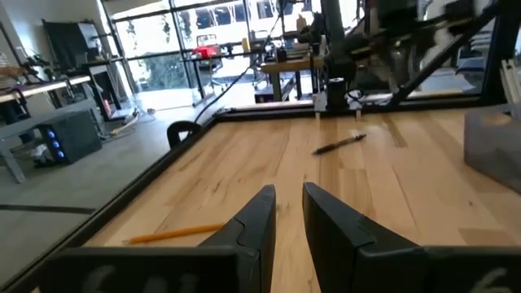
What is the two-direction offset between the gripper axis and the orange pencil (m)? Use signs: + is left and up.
0.114, -0.176
